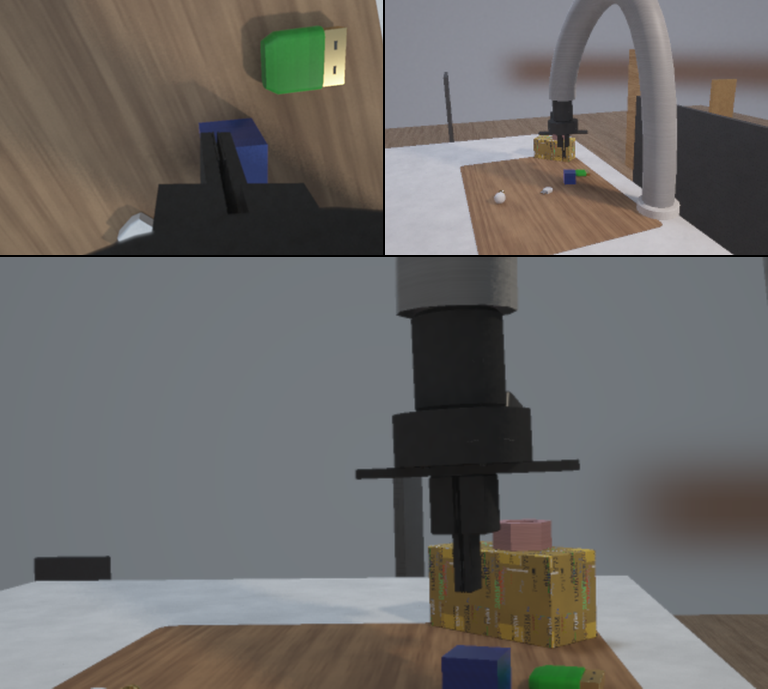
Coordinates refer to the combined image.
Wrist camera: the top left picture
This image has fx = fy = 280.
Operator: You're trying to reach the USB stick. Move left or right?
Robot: Left
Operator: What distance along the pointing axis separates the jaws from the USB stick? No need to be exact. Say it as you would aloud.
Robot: Five centimetres
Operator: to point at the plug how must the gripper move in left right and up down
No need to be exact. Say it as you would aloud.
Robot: Five centimetres right, then two centimetres up
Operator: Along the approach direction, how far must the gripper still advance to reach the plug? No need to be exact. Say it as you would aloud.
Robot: Five centimetres
